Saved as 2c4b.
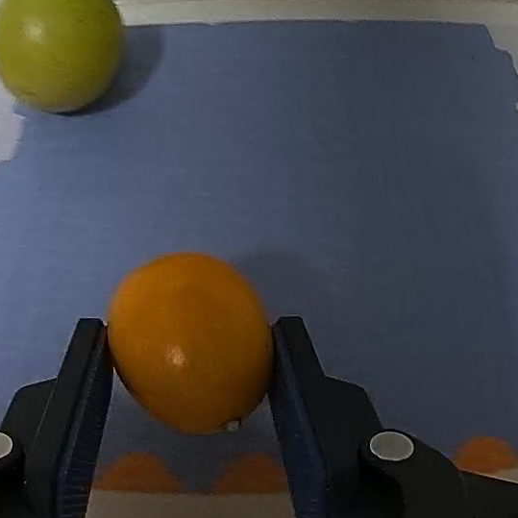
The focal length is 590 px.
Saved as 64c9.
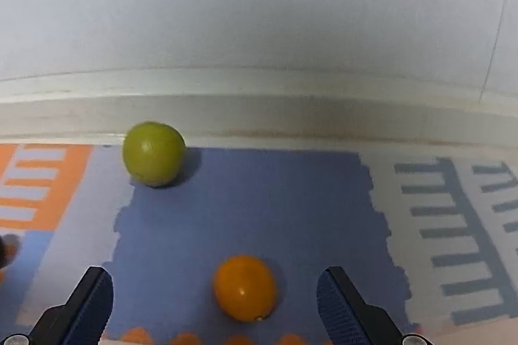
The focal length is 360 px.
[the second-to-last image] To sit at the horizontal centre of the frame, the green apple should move right.
